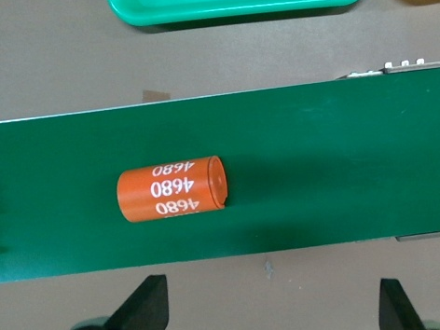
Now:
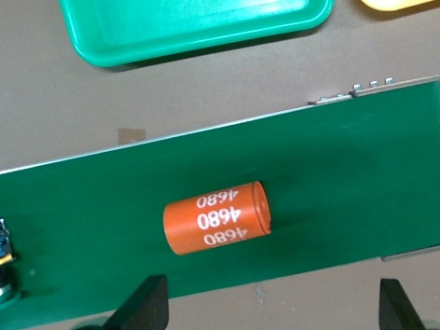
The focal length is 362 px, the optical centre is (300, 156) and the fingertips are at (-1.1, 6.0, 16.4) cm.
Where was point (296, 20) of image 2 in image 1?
out of view
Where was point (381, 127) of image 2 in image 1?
[408, 105]
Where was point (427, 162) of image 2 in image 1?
out of view
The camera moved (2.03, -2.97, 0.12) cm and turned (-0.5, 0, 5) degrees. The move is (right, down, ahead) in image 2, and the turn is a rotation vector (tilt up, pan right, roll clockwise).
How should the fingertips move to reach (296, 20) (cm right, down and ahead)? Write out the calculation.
Match in image 1: out of view, so can't triangulate
Estimated depth ≈ 34.1 cm
Right of the camera = (x − centre x) × depth ÷ focal length = (296 − 300) × 34.1 ÷ 362 = -0.4 cm
Down from the camera = (y − centre y) × depth ÷ focal length = (20 − 156) × 34.1 ÷ 362 = -12.8 cm
Offset = (right, down, depth) − fingertips = (-0.4, -12.8, 34.1) − (-1.1, 6.0, 16.4) = (0.7, -18.8, 17.7) cm
Between the fingers? no
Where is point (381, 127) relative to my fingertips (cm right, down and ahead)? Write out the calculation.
Match in image 1: (408, 105)
Lens distortion: small
With the camera's turn undone = (408, 105) rotated by (0.5, 0, -5) degrees = (403, 93)
Parallax in y = 93 − 127 = -34 px
Pixels from centre = 93 − 156 = -63 px
Depth = (focal length × move down − pixels from centre × move ahead) ÷ parallax = (362 × (-2.97) − (-63) × 0.12) ÷ (-34) = (-1075.14 − (-7.56)) ÷ (-34) = -1067.58 ÷ (-34) = 31.4 cm
Right of the camera = (x − centre x) × depth ÷ focal length = (381 − 300) × 31.4 ÷ 362 = 7.0 cm
Down from the camera = (y − centre y) × depth ÷ focal length = (127 − 156) × 31.4 ÷ 362 = -2.5 cm
Offset = (right, down, depth) − fingertips = (7.0, -2.5, 31.4) − (-1.1, 6.0, 16.4) = (8.1, -8.5, 15.0) cm
Between the fingers? no
